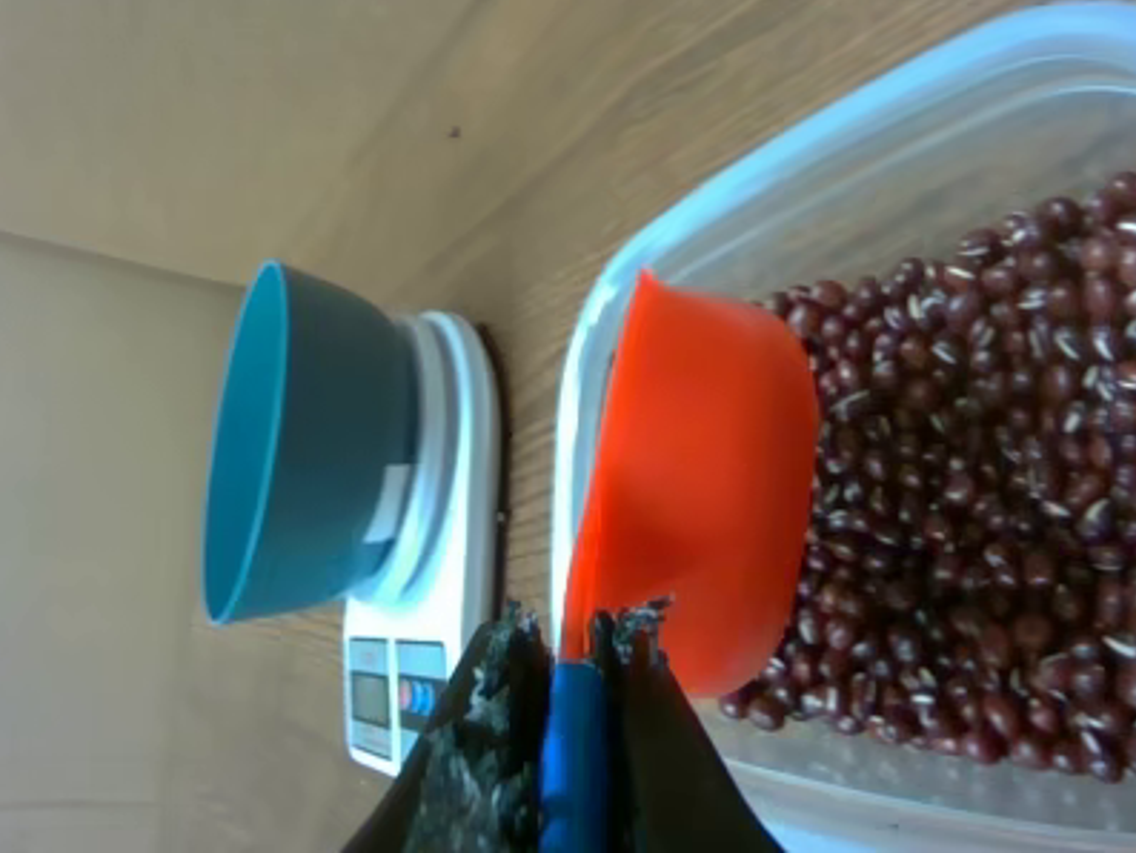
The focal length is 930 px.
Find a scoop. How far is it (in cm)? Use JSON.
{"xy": [705, 453], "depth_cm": 12.2}
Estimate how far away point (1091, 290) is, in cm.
15.1
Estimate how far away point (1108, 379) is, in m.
0.150
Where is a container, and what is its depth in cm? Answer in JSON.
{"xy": [1088, 90], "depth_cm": 12.6}
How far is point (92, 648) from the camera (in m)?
1.059
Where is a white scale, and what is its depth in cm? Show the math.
Position in the image: (419, 608)
Opposite edges: (388, 774), (471, 329)
Span in pixels = sqrt((471 - 388)**2 + (774 - 329)**2) = 453 px
True span ~ 21.2 cm
Distance from the camera = focal length * true span / span in pixels = 930 * 21.2 / 453 = 43.5 cm
